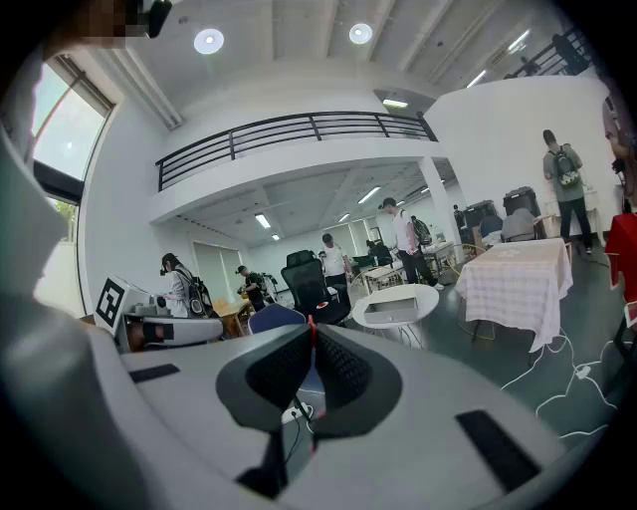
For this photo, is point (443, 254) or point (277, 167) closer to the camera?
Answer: Point (277, 167)
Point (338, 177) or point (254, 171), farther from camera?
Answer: Point (338, 177)
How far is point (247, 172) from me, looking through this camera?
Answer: 1.97 m
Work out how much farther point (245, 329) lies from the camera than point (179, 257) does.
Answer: 0.86 m
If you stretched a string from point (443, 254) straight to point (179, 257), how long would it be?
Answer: 5.30 m
